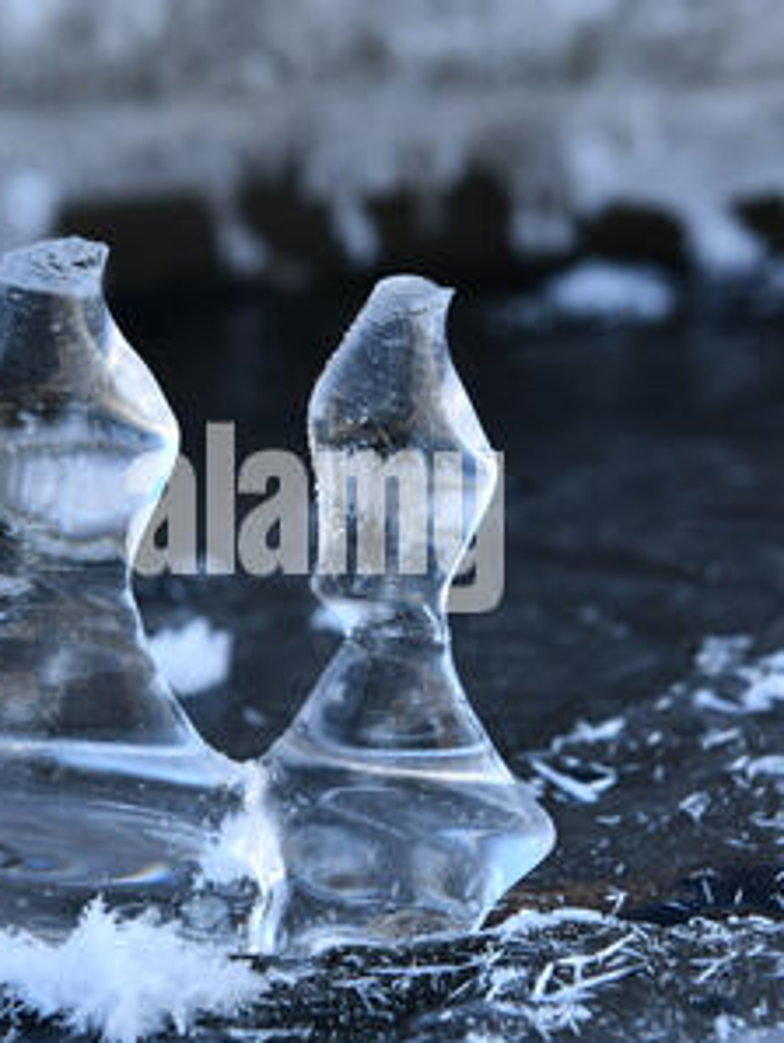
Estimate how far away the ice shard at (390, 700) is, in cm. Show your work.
Edge pixels: (381, 280), (471, 929)
True span ≈ 10.4 cm
Apparent span = √((471 - 381)² + (929 - 280)²) = 655 px
Focal length ≈ 10260 px
Depth = focal length · true span / apparent span = 10260 · 10.4 / 655 = 162.9 cm
